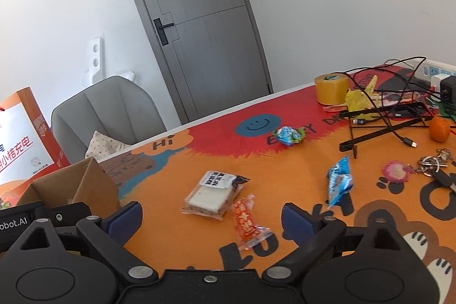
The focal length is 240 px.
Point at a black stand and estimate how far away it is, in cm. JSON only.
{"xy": [393, 126], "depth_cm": 29.7}
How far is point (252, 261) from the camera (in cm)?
22.2
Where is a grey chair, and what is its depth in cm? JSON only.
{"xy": [109, 116], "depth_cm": 95.3}
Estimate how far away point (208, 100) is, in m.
2.015
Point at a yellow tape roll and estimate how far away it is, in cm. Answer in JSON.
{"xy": [330, 88], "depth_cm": 42.5}
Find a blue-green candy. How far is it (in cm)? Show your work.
Pixel: (289, 135)
Endpoints: (275, 136), (305, 136)
Span in pixels = 305 - 275 = 30 px
Real span ~ 4.9 cm
Depth = focal length * real span / span in pixels = 240 * 4.9 / 30 = 39.2 cm
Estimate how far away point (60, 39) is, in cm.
152.8
